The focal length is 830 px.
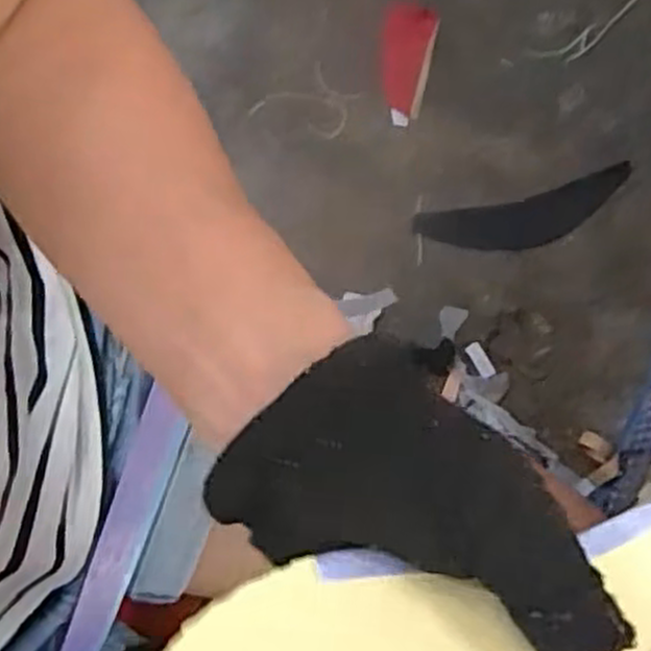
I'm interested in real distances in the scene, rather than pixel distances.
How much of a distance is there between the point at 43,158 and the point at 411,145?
882mm

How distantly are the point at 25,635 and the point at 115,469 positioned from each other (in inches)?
3.41

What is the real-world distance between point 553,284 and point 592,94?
0.267 m

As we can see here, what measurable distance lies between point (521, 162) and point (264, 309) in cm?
93.2

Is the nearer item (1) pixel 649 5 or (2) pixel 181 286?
(2) pixel 181 286

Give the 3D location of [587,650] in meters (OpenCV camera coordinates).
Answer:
(0.060, 0.074, 0.186)

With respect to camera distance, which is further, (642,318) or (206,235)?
(642,318)

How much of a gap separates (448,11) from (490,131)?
0.181 m

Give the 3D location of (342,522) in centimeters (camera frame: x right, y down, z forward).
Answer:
(0.4, 4.9, 20.7)

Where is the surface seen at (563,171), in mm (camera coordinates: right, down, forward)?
(317, -204, 1106)

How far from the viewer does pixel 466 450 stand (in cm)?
20.2

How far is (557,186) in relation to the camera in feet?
3.623

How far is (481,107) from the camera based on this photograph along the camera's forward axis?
1113 millimetres

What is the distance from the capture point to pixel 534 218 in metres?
1.096

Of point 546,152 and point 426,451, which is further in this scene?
point 546,152

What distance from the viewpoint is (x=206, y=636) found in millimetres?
196

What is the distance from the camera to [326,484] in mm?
206

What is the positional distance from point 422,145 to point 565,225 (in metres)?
0.218

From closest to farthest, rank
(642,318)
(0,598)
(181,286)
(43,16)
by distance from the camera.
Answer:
(181,286) → (43,16) → (0,598) → (642,318)

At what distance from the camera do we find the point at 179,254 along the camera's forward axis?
0.818 feet

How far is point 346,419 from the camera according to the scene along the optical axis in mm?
206

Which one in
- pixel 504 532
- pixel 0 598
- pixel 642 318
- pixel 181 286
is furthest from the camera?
pixel 642 318

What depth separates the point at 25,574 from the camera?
35.3 centimetres
